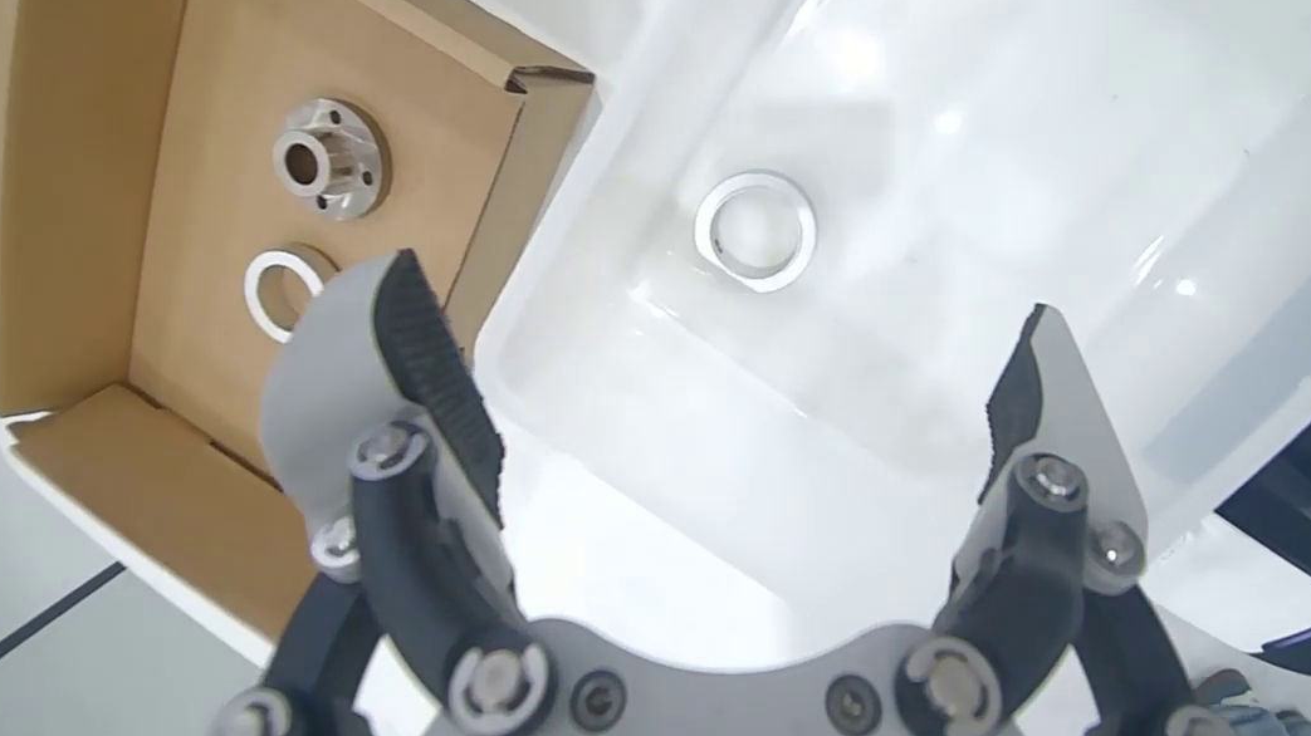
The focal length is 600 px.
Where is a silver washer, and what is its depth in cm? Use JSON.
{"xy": [761, 276], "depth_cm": 25.1}
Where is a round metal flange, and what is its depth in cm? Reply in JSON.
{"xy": [329, 157], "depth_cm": 25.9}
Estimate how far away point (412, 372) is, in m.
0.10
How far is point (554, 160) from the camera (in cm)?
24.9
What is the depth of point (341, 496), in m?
0.09
